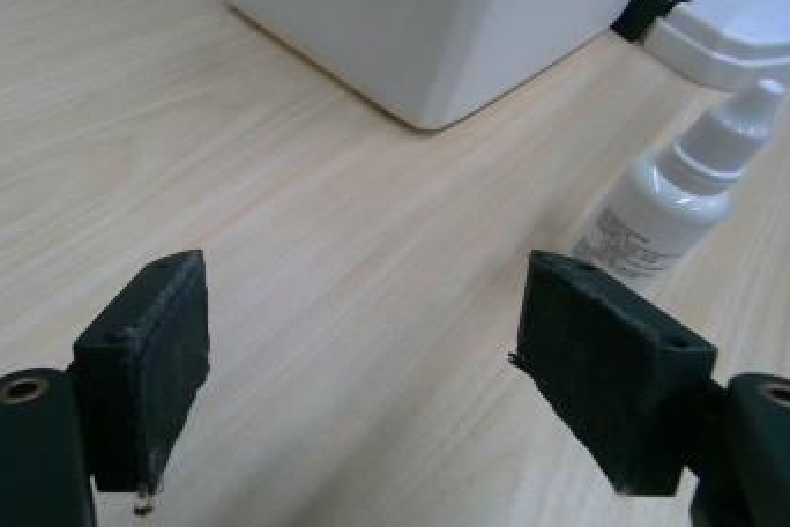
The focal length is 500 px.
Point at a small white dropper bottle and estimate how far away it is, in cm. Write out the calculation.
Position in the image: (680, 193)
Edge pixels: (659, 151), (724, 216)
Size in the image = √((724 - 659)² + (216 - 151)²) = 92 px
Real size ≈ 2.6 cm
Distance = focal length · real size / size in the image = 500 · 2.6 / 92 = 14.1 cm
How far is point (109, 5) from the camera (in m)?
0.272
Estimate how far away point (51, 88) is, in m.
0.222
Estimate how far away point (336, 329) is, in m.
0.164
